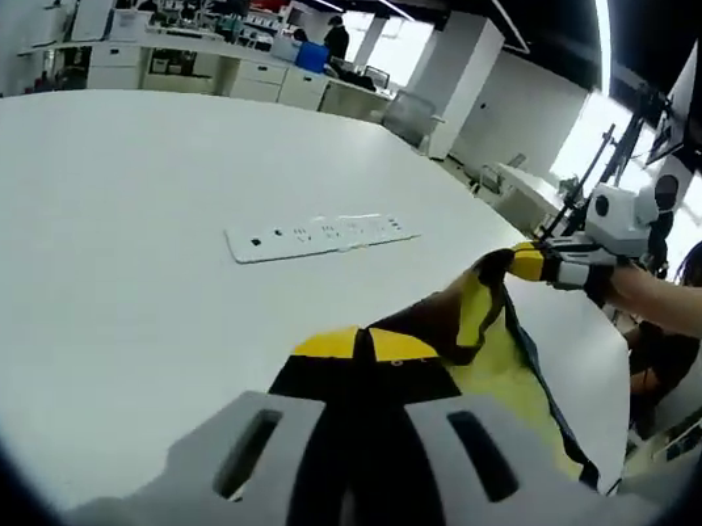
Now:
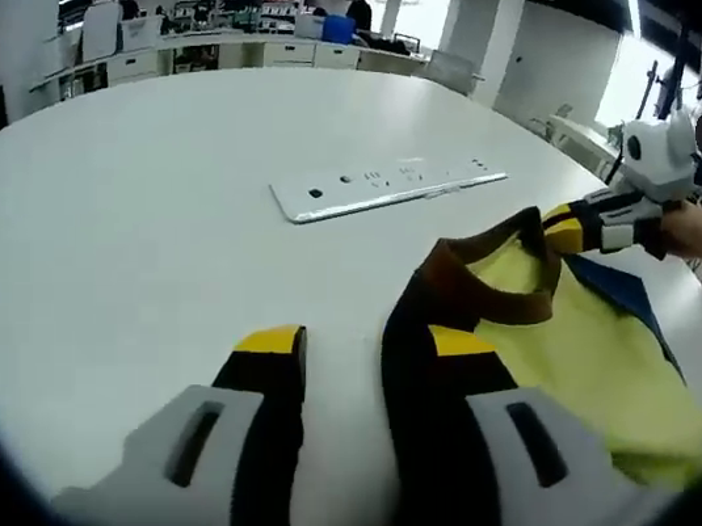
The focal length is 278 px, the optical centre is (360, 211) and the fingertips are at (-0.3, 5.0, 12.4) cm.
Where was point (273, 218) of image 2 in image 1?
[221, 256]
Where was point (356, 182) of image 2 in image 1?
[286, 236]
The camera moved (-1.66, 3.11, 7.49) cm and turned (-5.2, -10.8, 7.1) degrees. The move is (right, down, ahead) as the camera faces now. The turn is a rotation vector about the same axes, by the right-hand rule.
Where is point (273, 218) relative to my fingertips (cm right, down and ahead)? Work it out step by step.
In image 1: (221, 256)
Lens distortion: too large to triangulate
Depth ≈ 19.7 cm
Right of the camera ≈ -6.4 cm
Down from the camera ≈ 0.5 cm
From the fingertips = (right, down, depth) − fingertips = (-6.4, 0.5, 19.7) − (-0.3, 5.0, 12.4) = (-6.1, -4.5, 7.3) cm
If I closed now, would that point be between the fingertips? no
